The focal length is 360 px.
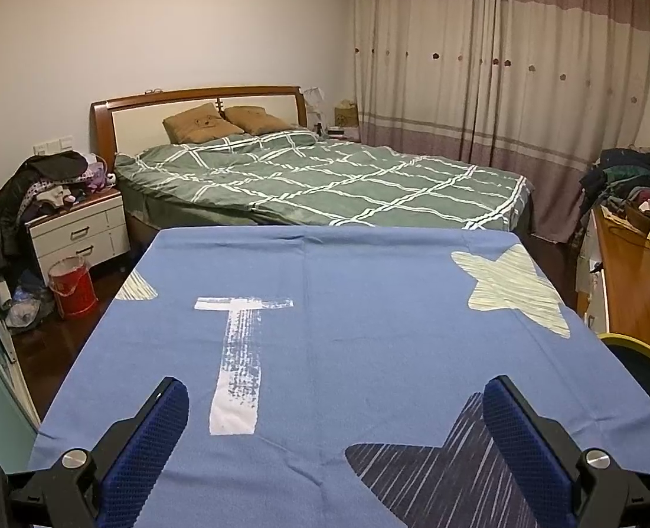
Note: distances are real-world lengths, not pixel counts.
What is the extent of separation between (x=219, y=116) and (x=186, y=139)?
384 mm

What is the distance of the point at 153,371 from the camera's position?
0.314 meters

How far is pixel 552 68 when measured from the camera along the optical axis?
223.6 centimetres

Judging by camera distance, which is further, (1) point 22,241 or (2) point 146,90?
(2) point 146,90

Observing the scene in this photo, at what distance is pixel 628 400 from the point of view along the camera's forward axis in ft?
0.884

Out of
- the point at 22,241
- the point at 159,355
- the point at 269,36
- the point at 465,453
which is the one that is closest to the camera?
the point at 465,453

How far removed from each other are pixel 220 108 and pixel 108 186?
1.053 meters

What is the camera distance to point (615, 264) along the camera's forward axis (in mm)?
1018

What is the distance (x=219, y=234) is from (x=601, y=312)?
1.049 meters

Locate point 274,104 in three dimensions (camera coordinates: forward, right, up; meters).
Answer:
(2.881, -0.435, 1.369)

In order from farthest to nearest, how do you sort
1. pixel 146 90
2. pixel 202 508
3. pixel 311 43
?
pixel 311 43
pixel 146 90
pixel 202 508

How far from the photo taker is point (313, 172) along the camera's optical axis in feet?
6.003

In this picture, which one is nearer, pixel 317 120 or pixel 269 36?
pixel 269 36

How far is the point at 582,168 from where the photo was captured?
2344 millimetres

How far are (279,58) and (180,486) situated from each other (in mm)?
3269

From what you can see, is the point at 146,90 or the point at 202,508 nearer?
the point at 202,508

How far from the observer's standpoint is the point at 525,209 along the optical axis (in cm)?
181.8

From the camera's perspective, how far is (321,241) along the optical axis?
22.50 inches

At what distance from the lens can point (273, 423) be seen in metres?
0.272

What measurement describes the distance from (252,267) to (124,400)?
10.54 inches

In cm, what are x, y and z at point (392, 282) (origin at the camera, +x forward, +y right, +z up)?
(48.2, 9.1, -2.4)

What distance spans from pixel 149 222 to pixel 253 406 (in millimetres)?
1686

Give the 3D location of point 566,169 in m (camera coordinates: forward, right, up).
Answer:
(2.428, 1.967, 0.805)
